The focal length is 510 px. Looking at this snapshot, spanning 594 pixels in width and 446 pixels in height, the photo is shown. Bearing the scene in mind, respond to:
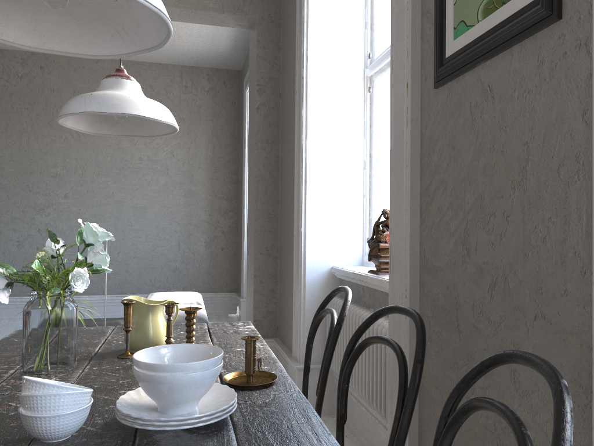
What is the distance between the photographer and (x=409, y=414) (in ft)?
3.77

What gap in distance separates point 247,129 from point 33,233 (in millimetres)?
2935

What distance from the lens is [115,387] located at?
1.26 m

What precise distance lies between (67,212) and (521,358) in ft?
21.5

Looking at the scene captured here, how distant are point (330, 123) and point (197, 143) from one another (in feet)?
13.3

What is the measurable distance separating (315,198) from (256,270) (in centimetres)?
107

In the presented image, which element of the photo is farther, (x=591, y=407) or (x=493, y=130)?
(x=493, y=130)

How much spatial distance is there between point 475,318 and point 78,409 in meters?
0.92

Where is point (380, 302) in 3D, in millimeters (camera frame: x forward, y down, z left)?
(2514, 387, -302)

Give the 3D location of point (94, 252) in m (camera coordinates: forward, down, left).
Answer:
(1.47, 0.09, 0.64)

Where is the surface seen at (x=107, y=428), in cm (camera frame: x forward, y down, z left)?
(99, 40, 41)

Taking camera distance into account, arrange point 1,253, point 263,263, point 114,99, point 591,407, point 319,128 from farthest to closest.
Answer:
1. point 1,253
2. point 263,263
3. point 319,128
4. point 114,99
5. point 591,407

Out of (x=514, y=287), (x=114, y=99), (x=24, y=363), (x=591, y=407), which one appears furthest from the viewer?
(x=114, y=99)

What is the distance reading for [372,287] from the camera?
256cm

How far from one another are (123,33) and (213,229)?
5.97 metres

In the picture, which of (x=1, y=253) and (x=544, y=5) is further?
(x=1, y=253)

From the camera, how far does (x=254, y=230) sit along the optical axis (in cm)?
396

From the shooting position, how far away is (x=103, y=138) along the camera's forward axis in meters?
6.53

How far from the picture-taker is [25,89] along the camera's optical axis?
631 centimetres

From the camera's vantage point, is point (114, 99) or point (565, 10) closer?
point (565, 10)

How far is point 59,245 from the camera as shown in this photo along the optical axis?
148 cm

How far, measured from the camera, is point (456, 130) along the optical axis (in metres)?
1.41

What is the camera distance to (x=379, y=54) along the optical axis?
3.17 meters
